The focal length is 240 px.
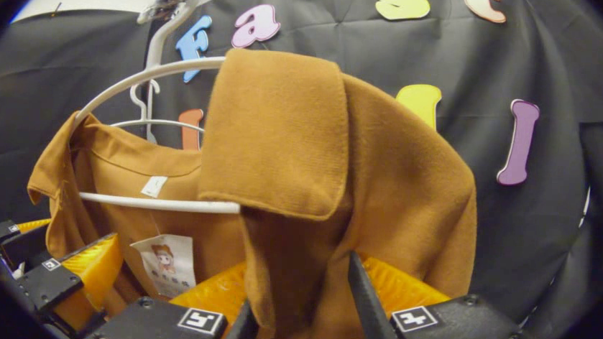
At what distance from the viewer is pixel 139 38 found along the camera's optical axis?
77.8cm

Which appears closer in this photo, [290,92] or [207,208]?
[290,92]

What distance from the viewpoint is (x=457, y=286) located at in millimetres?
102

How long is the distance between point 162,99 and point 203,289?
3.626 feet

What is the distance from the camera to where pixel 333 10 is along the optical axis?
2.021 feet

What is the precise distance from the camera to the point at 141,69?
0.817 m

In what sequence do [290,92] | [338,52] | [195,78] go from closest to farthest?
[290,92] → [338,52] → [195,78]

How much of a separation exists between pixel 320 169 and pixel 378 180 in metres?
0.034

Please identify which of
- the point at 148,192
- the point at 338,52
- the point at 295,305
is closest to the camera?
the point at 295,305

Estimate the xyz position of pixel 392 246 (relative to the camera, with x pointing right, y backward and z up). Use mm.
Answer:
(50, -113, -48)

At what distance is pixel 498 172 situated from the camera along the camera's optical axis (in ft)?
1.573

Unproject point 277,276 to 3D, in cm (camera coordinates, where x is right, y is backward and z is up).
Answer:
(-1.3, -10.5, -6.2)

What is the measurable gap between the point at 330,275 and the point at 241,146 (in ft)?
0.319

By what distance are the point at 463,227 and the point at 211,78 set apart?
93.0 cm

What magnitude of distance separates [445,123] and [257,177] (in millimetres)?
620

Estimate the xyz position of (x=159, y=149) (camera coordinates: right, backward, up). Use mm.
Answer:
(-129, -180, 20)

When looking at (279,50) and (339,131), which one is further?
(279,50)

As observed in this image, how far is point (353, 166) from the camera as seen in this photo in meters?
0.104

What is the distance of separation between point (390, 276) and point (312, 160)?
76 millimetres

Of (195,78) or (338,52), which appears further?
(195,78)

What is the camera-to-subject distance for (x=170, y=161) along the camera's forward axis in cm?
16.7

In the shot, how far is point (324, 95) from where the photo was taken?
9.5cm

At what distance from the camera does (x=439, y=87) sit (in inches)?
20.56
